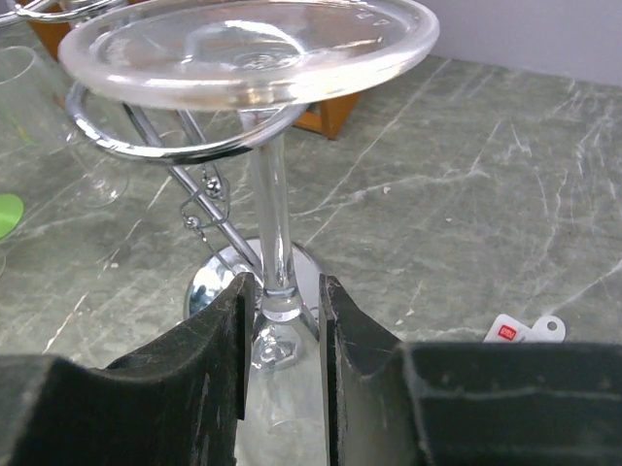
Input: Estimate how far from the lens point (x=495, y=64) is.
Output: ~578 millimeters
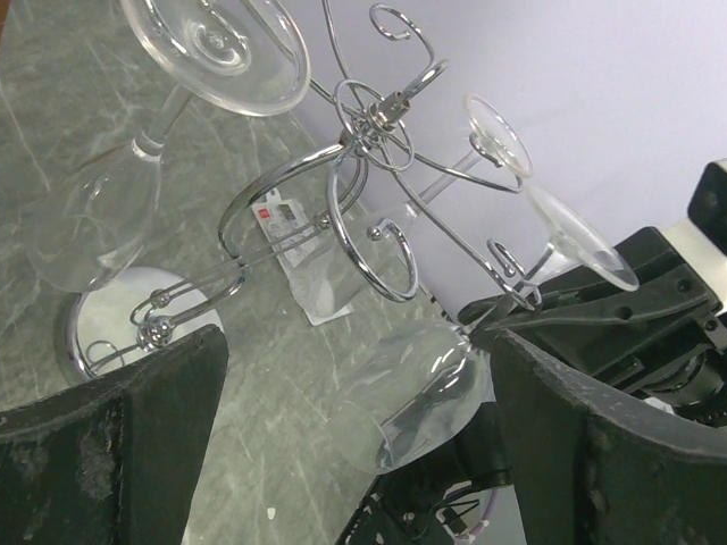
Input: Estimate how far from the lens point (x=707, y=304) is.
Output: ~243 millimeters
